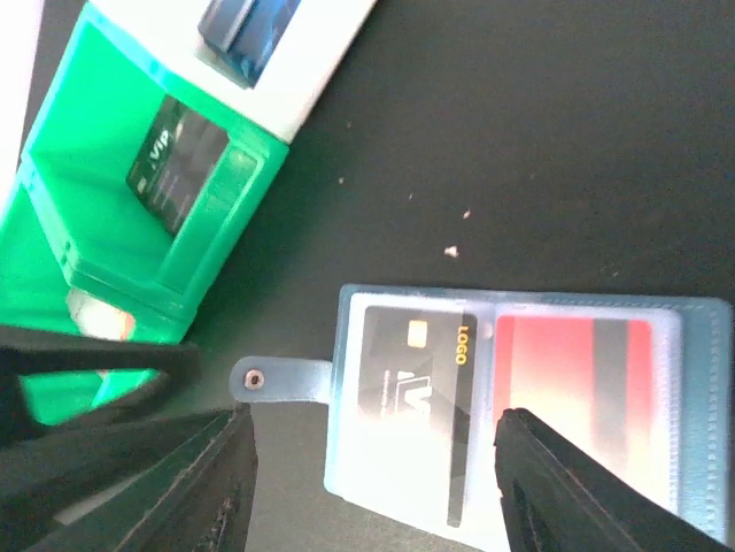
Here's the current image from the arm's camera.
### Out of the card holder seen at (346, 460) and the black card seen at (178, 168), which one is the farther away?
the black card

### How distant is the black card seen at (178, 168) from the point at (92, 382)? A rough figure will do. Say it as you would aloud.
seven inches

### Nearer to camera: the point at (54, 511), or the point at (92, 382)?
the point at (54, 511)

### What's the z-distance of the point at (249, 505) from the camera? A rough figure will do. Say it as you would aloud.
four inches

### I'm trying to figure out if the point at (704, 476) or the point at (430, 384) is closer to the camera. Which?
the point at (704, 476)

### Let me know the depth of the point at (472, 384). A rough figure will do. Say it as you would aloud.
seven inches

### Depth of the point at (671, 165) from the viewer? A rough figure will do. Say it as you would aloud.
six inches

